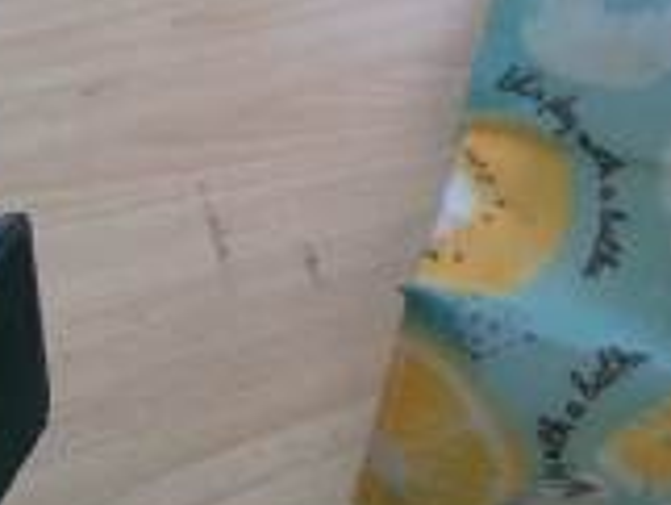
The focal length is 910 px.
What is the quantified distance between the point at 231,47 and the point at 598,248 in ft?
0.557

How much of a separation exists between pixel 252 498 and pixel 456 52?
0.159 m

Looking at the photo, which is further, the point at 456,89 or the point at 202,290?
the point at 456,89

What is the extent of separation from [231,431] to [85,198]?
0.086m

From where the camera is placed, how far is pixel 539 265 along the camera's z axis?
0.158 meters

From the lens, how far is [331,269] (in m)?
0.228

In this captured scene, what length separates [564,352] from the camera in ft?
0.474

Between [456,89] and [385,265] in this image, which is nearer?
[385,265]

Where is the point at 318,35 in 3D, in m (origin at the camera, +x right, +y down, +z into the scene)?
(-0.005, -0.071, 0.293)

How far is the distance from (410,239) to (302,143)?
4.8cm

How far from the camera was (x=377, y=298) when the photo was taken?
222mm

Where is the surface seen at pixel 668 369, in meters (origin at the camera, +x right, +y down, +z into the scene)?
(0.052, 0.018, 0.140)

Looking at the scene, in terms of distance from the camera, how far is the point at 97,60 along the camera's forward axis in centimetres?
28.8

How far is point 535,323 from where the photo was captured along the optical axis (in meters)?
0.148

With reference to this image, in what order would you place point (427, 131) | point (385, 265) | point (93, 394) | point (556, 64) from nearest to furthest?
point (556, 64), point (93, 394), point (385, 265), point (427, 131)

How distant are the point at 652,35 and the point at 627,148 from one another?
20mm

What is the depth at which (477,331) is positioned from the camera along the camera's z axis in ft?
0.491

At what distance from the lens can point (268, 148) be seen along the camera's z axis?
0.258 m

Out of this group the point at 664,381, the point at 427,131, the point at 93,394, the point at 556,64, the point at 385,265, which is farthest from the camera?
the point at 427,131

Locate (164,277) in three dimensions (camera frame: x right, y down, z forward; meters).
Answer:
(-0.043, 0.006, 0.228)

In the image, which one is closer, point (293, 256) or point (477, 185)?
point (477, 185)

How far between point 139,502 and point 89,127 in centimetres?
12.2

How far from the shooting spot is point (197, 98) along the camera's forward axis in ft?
0.902
